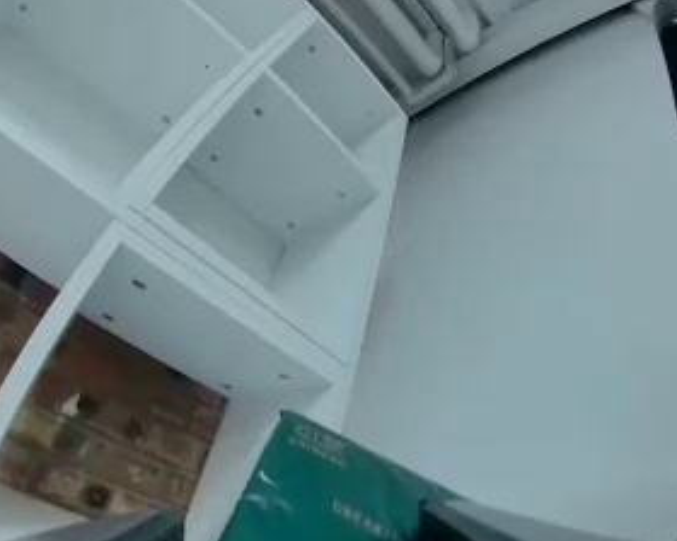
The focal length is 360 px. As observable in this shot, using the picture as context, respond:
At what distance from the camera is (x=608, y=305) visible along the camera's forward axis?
1.946 feet

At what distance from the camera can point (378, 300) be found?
101.8cm

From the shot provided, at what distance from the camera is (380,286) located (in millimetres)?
1049

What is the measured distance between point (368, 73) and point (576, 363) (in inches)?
26.98

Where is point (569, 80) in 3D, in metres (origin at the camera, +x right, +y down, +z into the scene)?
(0.762, -0.649, 1.090)

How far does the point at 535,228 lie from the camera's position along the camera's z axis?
0.821 meters

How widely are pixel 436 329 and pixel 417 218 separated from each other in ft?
1.447

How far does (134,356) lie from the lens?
50.4 cm

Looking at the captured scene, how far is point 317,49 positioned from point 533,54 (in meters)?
1.128

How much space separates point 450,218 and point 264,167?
624 mm

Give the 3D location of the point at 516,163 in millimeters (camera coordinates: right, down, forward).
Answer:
(506, -317, 1011)

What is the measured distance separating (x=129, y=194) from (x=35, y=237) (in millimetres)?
154

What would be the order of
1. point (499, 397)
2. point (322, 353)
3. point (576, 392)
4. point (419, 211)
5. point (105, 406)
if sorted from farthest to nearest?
point (419, 211) → point (499, 397) → point (576, 392) → point (105, 406) → point (322, 353)

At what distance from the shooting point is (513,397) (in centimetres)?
60.1

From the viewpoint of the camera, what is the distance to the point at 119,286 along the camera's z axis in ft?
1.057

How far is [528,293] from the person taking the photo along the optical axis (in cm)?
72.3

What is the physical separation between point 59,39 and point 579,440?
40.73 inches

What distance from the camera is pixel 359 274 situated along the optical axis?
50.5cm

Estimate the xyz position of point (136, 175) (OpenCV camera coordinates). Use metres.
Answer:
(-0.175, -0.090, 0.296)

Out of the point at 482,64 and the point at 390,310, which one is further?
the point at 482,64

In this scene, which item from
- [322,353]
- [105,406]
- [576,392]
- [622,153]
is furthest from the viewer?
[622,153]

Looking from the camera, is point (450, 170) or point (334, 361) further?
point (450, 170)
